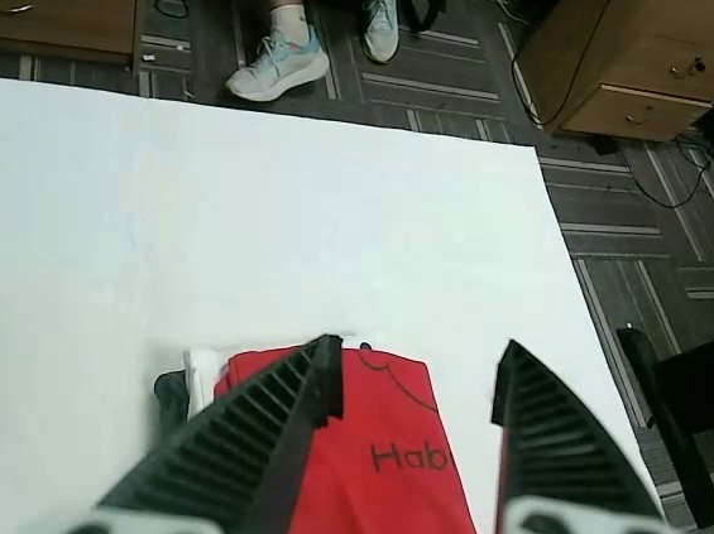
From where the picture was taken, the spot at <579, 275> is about 151.9 cm away.
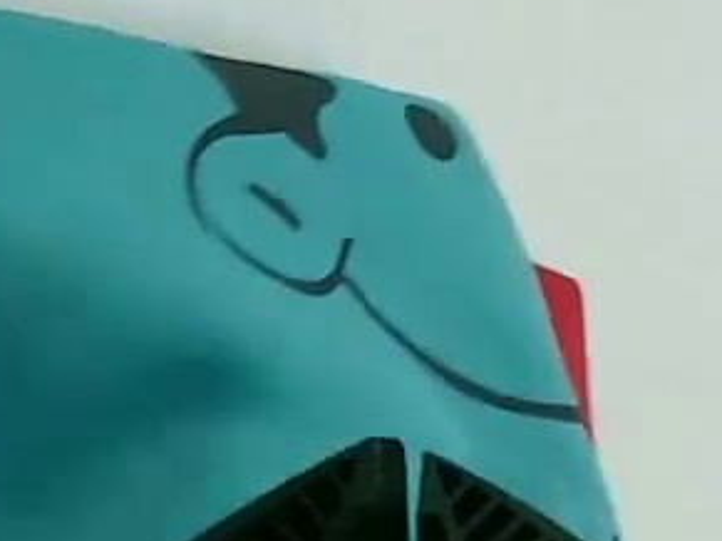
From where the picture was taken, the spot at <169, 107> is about 16.8 cm away.
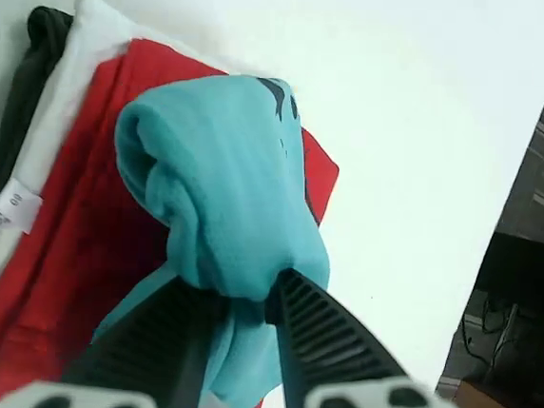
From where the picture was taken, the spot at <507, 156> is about 36.3 cm away.
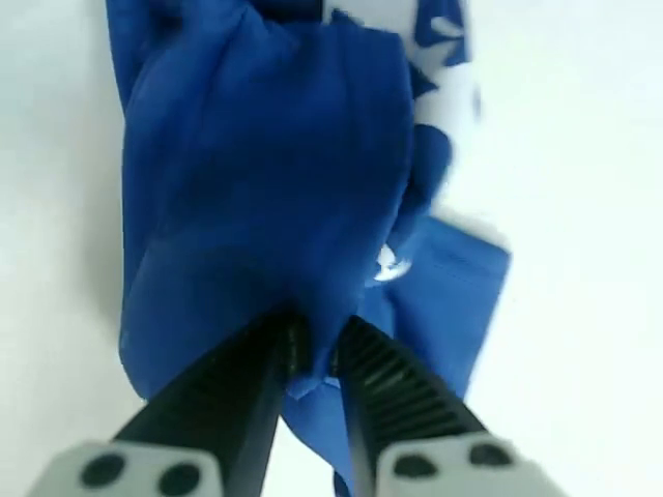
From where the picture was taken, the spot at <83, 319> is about 19.9 cm away.
